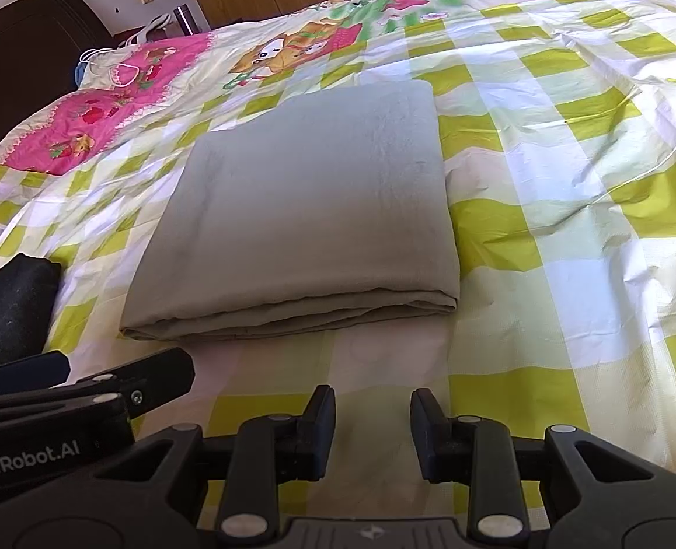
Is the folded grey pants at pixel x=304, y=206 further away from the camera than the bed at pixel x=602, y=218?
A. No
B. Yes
B
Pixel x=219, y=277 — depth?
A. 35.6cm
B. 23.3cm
B
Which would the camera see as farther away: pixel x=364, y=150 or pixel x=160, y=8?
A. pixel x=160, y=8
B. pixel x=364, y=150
A
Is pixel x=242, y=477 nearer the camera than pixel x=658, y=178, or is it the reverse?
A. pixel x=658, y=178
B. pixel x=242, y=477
B
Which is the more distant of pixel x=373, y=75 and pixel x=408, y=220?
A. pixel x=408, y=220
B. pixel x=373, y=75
B
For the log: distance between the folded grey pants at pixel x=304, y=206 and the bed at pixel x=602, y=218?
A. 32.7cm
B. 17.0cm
B
